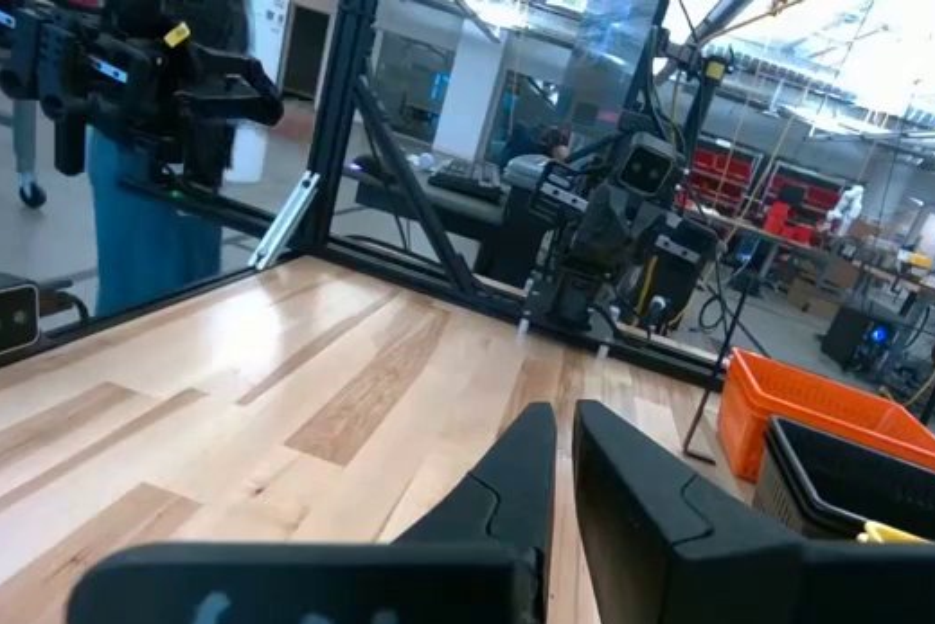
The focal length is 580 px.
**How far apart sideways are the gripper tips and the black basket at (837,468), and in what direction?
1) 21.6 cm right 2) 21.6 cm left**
1) 21.6 cm right

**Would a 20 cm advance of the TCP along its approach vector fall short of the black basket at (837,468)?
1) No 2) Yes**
2) Yes

